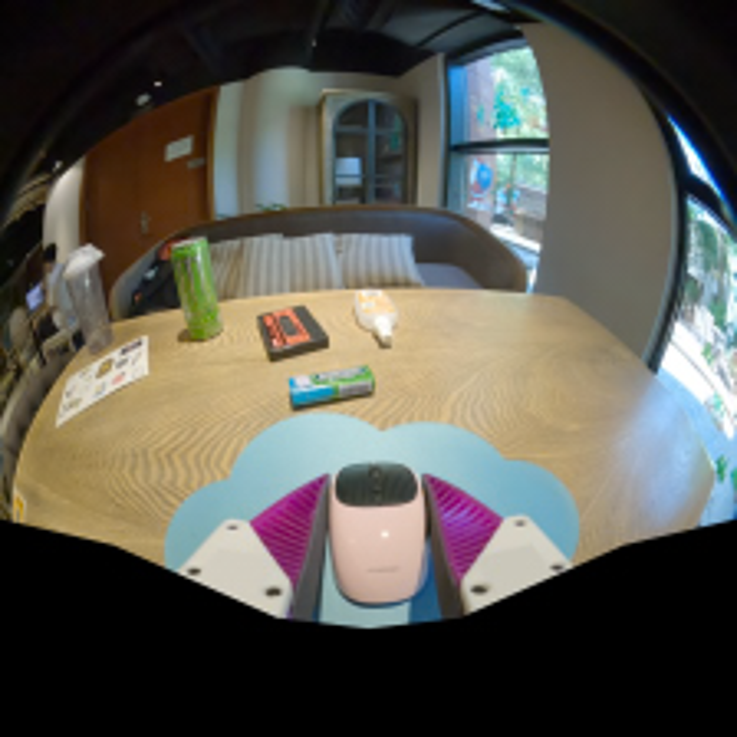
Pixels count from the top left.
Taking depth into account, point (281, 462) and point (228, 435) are 6.5 cm apart.
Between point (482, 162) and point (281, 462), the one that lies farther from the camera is point (482, 162).
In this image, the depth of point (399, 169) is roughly 226.3 cm.
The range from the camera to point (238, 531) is 8.9 cm.
